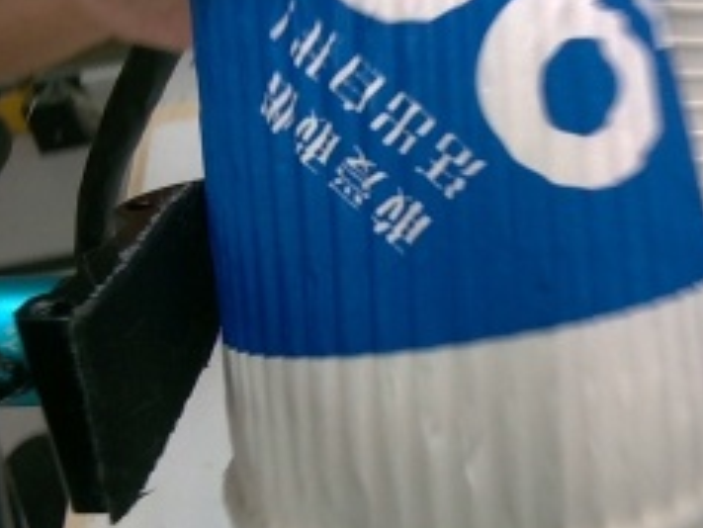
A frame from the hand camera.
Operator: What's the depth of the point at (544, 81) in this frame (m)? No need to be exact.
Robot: 0.07 m
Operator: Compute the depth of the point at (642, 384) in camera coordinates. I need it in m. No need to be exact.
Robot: 0.08 m
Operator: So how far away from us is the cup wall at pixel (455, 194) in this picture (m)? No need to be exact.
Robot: 0.08 m
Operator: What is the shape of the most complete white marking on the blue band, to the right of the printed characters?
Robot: It is a ring, roughly round with an opening in its centre.
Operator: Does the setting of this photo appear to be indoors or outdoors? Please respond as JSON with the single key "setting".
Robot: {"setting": "indoors"}
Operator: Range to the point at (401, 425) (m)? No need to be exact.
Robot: 0.08 m
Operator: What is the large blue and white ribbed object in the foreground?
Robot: A ribbed paper cup
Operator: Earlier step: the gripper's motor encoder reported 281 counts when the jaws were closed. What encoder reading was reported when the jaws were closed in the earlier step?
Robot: The encoder reading was 281 counts.
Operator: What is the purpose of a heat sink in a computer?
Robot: A heat sink draws heat away from components such as the processor and disperses it into the air.
